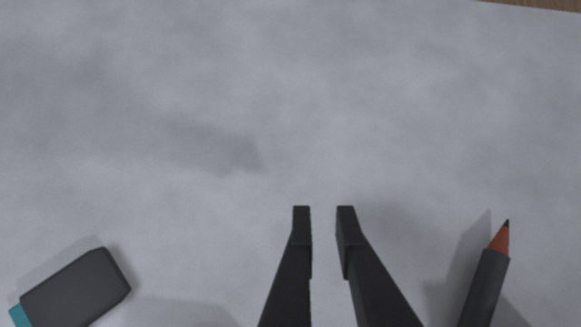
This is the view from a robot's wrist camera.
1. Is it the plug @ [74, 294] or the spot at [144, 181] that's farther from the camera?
The spot at [144, 181]
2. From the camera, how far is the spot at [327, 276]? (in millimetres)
178 millimetres
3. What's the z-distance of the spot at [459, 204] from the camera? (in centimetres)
19.6 centimetres
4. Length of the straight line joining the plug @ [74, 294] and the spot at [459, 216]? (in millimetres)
209 millimetres
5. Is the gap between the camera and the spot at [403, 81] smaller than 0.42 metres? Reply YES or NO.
YES
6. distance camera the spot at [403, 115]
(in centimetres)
21.2 centimetres
